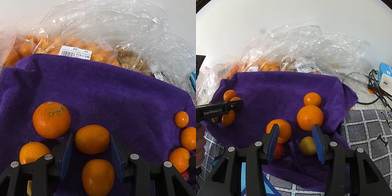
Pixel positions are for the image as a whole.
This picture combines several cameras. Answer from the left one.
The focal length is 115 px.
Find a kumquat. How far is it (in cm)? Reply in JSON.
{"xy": [92, 139], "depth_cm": 10.5}
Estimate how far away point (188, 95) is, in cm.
19.1
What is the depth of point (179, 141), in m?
0.153
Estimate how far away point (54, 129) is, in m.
0.102
